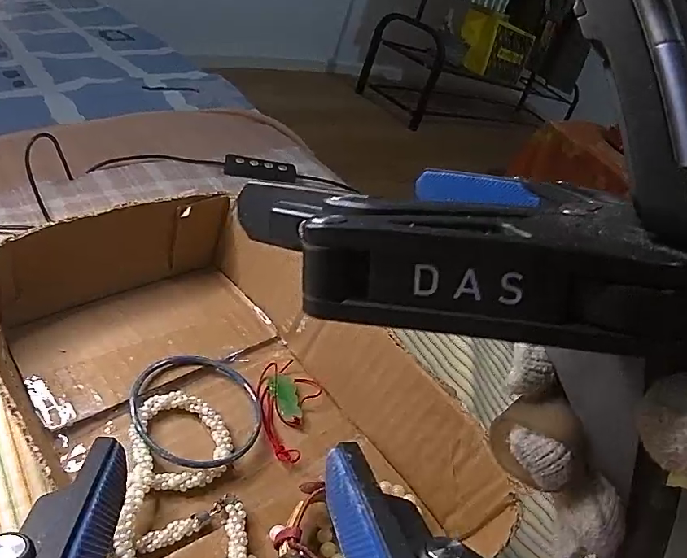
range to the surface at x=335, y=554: 21 centimetres
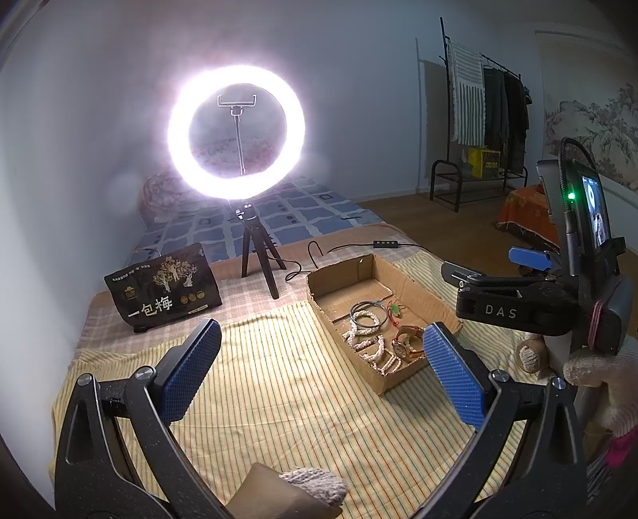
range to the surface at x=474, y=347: 34 centimetres
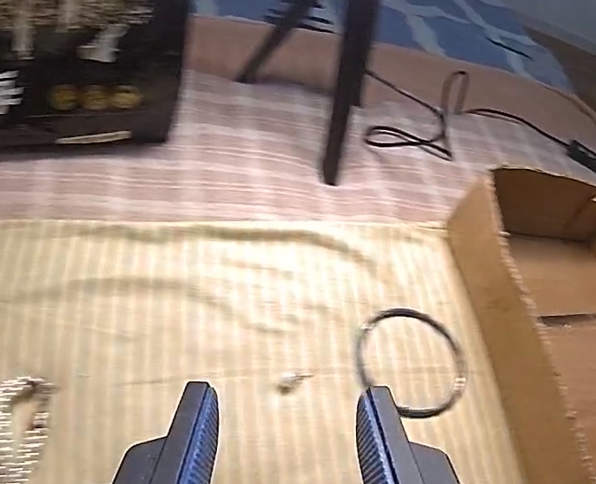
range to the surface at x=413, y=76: 54 centimetres
